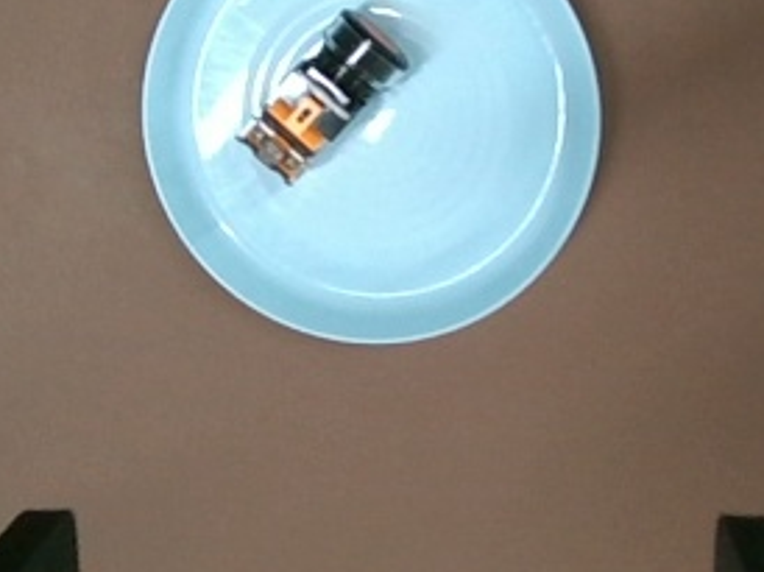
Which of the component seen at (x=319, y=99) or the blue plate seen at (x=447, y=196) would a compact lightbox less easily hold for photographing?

the blue plate

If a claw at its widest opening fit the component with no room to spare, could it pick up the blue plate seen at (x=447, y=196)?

no

